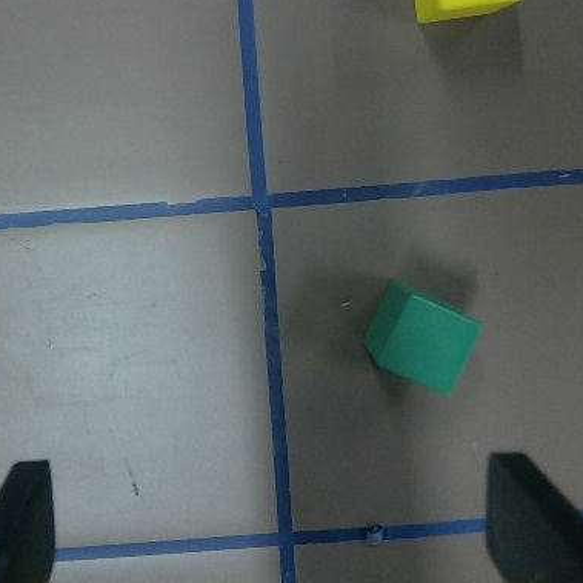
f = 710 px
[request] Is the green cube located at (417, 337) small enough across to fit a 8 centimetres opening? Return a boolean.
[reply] true
